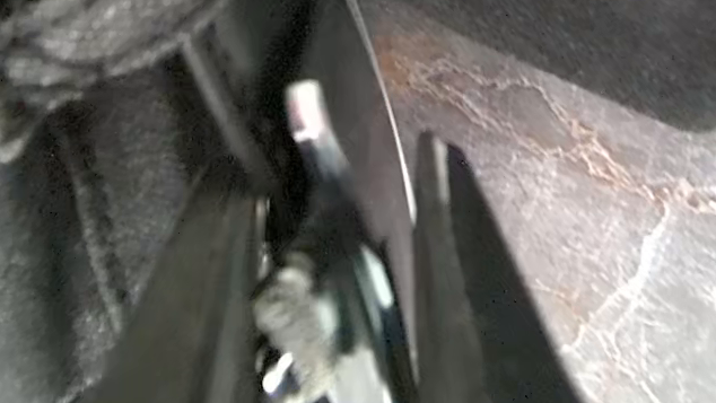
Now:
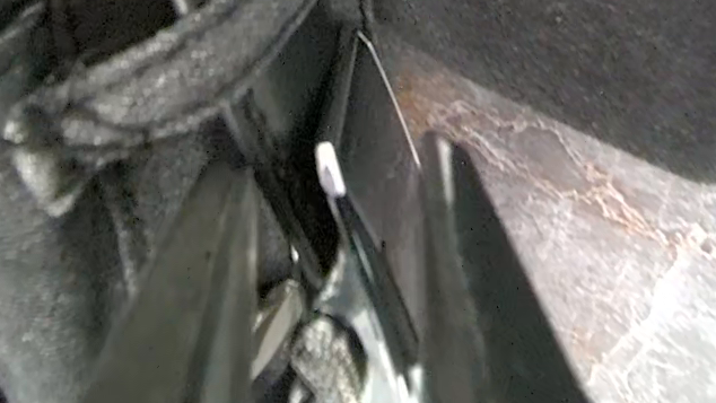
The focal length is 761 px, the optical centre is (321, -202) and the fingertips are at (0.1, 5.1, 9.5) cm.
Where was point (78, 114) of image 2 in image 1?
[24, 52]
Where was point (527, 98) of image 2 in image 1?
[510, 47]
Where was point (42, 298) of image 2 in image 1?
out of view
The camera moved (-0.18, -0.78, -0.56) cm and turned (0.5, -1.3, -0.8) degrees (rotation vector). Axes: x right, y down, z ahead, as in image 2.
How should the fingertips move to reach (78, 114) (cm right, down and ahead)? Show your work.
In image 1: (24, 52)
Lens distortion: small, but non-square pixels can throw off triangulation
Depth: about 9.4 cm
Right of the camera: about -3.0 cm
Down from the camera: about 3.6 cm
From the fingertips = (right, down, depth) - fingertips = (-3.0, 3.6, 9.4) - (0.1, 5.1, 9.5) = (-3.1, -1.5, -0.1) cm
If I closed now, would that point be between the fingertips? maybe
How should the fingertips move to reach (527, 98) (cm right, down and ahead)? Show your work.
In image 1: (510, 47)
Lens distortion: small, but non-square pixels can throw off triangulation
Depth: about 14.9 cm
Right of the camera: about 4.0 cm
Down from the camera: about 5.5 cm
From the fingertips = (right, down, depth) - fingertips = (4.0, 5.5, 14.9) - (0.1, 5.1, 9.5) = (3.9, 0.4, 5.4) cm
If I closed now, would that point be between the fingertips? no
